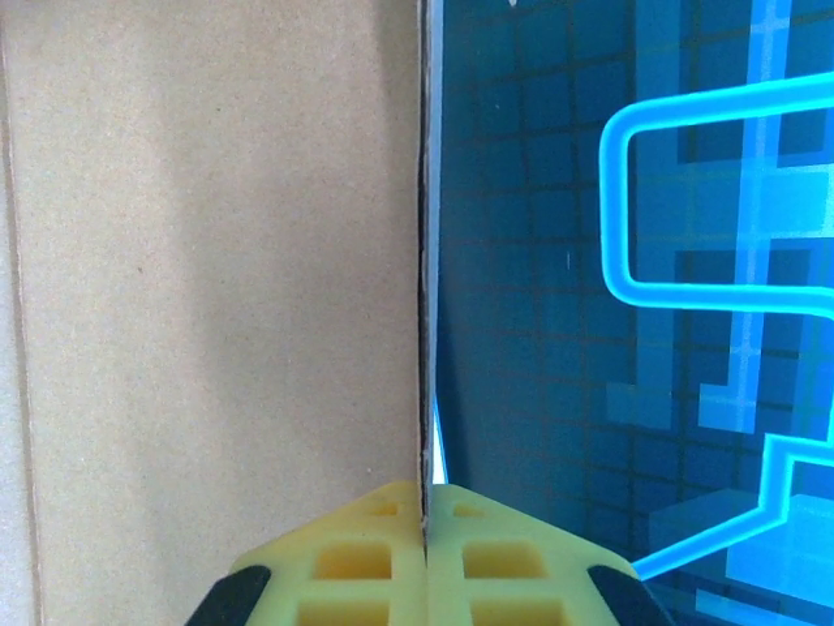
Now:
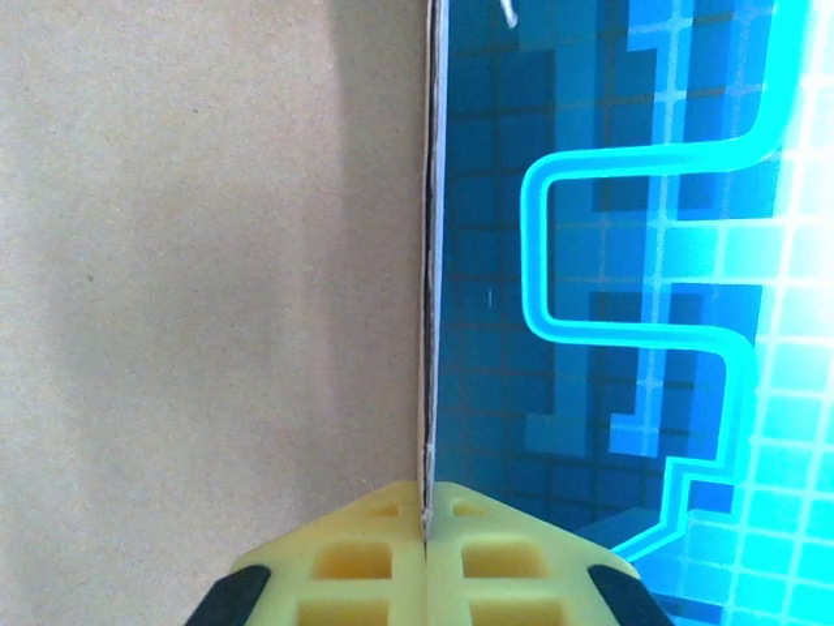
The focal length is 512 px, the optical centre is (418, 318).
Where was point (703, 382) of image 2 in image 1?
[809, 350]
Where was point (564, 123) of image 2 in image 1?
[646, 68]
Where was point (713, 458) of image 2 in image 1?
[822, 437]
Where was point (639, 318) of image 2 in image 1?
[732, 279]
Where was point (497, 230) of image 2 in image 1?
[574, 189]
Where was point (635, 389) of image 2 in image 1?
[728, 357]
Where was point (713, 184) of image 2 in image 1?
[823, 122]
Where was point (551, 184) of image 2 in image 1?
[632, 137]
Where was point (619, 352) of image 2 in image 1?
[710, 317]
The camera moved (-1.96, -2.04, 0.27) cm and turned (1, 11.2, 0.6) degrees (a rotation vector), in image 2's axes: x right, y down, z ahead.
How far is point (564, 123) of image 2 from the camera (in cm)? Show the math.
In image 1: (646, 68)
Lens distortion: small
Without the rotation = (646, 68) rotated by (-1, -11.2, -0.6) degrees = (531, 92)
Disparity in x = 531 - 564 = -33 px
Pixels from centre = 531 - 418 = 113 px
Depth = (focal length · move right - pixels from centre · move ahead) / disparity = (512 · (-1.96) - 113 · 0.27) / (-33) = (-1003.52 - 30.51) / (-33) = -1034.03 / (-33) = 31.3 cm
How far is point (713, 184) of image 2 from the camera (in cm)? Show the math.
In image 1: (823, 122)
Lens distortion: small
Without the rotation = (823, 122) rotated by (-1, -11.2, -0.6) degrees = (677, 151)
Disparity in x = 677 - 713 = -36 px
Pixels from centre = 677 - 418 = 259 px
Depth = (focal length · move right - pixels from centre · move ahead) / disparity = (512 · (-1.96) - 259 · 0.27) / (-36) = (-1003.52 - 69.93) / (-36) = -1073.45 / (-36) = 29.8 cm
